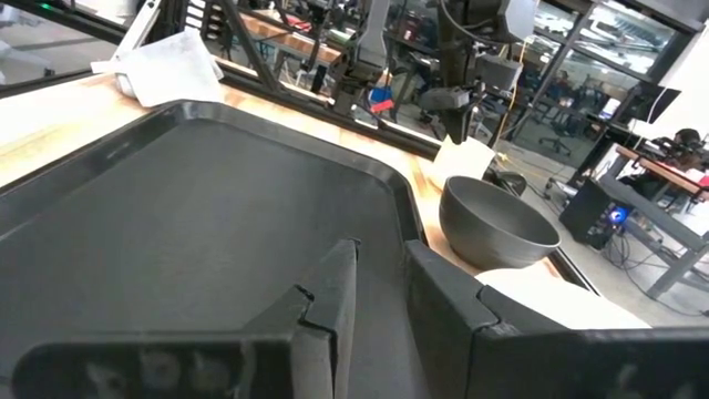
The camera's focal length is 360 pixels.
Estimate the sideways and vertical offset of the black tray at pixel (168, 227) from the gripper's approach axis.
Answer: Left 16.7 centimeters, down 7.7 centimeters
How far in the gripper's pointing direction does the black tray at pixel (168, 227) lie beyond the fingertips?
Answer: 18.6 centimeters
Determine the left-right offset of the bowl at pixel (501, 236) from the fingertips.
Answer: Right 15.2 centimeters
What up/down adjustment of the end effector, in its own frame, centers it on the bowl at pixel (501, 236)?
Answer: Down 11.9 centimeters
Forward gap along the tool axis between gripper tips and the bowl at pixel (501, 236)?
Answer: 25.4 centimeters
